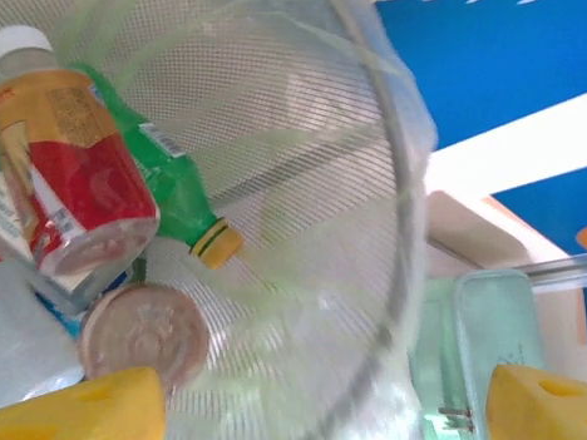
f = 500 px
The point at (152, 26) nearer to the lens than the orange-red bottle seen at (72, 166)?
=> nope
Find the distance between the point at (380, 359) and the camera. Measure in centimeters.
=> 20.0 centimeters
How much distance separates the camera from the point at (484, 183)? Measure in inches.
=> 24.2 inches
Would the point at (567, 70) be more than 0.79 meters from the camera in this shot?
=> nope
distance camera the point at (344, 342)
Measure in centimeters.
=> 20.6 centimeters
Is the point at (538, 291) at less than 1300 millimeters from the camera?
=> yep
